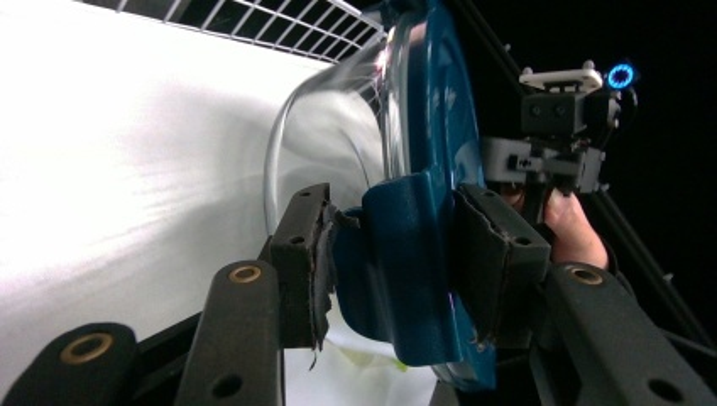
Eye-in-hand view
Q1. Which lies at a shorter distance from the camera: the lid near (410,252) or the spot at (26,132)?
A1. Looks like the lid near (410,252).

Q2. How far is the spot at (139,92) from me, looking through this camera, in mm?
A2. I'd estimate 373 mm.

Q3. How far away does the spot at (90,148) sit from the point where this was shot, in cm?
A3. The depth is 32.1 cm.

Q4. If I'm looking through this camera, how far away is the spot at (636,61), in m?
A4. Maybe 0.982 m.

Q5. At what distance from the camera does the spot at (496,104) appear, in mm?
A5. 1113 mm.

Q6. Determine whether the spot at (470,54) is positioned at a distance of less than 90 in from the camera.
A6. Yes.

